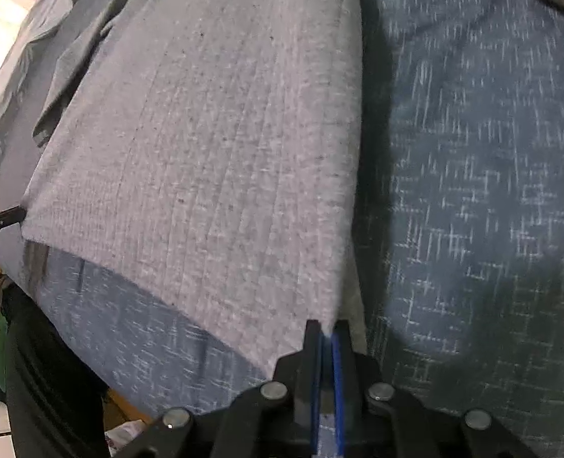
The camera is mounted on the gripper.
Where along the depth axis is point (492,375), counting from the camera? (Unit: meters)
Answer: ~0.100 m
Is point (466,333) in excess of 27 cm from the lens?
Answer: no
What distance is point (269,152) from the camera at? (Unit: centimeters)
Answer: ~17.3 cm
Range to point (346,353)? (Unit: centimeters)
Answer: ~9.5 cm
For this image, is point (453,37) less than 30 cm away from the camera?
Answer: yes
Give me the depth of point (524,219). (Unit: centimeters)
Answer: ~10.8 cm
